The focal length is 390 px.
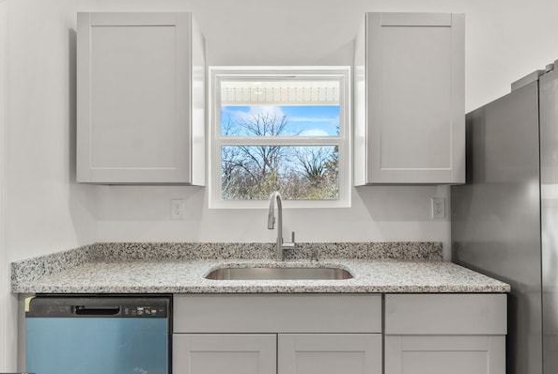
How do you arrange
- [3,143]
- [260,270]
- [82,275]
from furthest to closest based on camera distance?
[260,270] > [82,275] > [3,143]

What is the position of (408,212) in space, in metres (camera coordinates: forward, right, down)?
(2.26, 0.74, 0.15)

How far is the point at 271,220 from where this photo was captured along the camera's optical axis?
2.00 meters

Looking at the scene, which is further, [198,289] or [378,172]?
[378,172]

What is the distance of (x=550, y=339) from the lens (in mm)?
1395

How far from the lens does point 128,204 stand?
7.38 ft

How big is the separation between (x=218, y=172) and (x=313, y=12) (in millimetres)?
1083

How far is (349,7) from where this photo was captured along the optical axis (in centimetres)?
229

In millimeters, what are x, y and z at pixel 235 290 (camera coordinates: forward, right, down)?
(1569, -176, 418)

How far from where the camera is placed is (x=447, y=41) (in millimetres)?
1932

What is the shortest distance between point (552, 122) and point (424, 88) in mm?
653

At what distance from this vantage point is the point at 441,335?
159 cm

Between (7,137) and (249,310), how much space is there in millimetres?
1166

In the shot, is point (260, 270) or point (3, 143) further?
point (260, 270)

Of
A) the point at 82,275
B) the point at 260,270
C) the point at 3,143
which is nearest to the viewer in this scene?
the point at 3,143

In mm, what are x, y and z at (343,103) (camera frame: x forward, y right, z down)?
(2352, 385, -497)

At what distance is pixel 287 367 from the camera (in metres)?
1.58

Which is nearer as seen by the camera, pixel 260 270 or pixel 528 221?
pixel 528 221

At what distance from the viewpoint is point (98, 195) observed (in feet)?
7.36

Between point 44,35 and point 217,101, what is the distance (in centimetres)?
92

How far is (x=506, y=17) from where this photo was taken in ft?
7.46

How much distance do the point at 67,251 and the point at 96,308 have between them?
51 centimetres

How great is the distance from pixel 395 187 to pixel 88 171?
164cm
